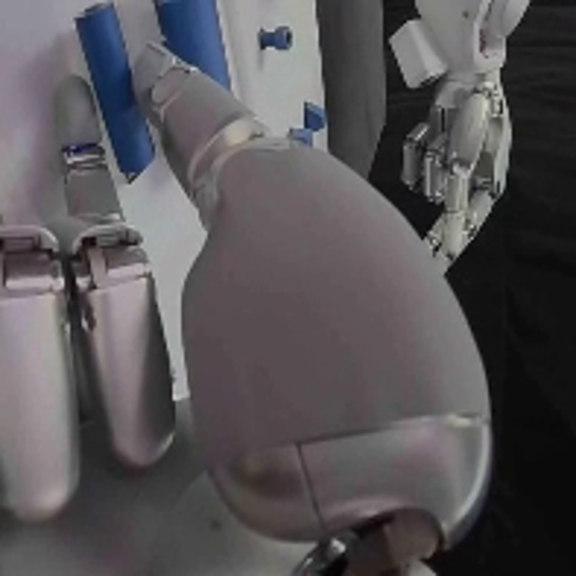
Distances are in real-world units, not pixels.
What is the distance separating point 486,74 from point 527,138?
1047mm

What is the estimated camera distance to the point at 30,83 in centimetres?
10.3

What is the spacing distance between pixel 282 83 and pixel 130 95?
17.4 centimetres

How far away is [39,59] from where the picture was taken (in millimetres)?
103

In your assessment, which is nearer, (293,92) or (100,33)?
(100,33)

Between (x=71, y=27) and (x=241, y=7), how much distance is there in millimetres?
122

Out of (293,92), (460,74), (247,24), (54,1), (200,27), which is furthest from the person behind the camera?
(460,74)

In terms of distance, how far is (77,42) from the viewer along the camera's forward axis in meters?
0.115

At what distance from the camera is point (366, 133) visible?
613 mm

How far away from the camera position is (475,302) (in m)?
0.898

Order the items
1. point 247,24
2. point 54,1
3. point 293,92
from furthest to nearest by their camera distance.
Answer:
point 293,92
point 247,24
point 54,1

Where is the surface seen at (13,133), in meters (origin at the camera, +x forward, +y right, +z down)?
(0.102, -0.088, -0.038)

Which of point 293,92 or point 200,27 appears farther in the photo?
point 293,92

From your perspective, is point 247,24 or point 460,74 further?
point 460,74

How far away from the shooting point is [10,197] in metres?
0.106

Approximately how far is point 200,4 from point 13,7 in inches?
2.83

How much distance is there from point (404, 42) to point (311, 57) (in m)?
0.093

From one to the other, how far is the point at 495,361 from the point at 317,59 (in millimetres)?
712

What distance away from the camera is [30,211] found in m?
0.115

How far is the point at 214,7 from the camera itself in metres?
0.140

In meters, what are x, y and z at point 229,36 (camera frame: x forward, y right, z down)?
(0.200, -0.029, -0.112)

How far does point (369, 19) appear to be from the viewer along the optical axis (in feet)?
1.813

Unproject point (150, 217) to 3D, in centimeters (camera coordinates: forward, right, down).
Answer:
(17.3, -6.3, -2.5)
